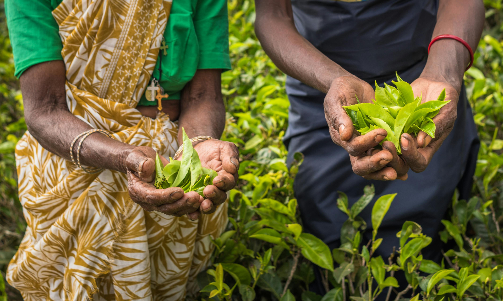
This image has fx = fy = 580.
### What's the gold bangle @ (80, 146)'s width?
Roughly 6.1cm.

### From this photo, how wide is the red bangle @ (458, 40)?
Roughly 6.7cm.

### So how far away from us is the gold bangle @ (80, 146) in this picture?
Roughly 87.6cm.

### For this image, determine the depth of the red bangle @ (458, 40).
Roughly 95.0cm.

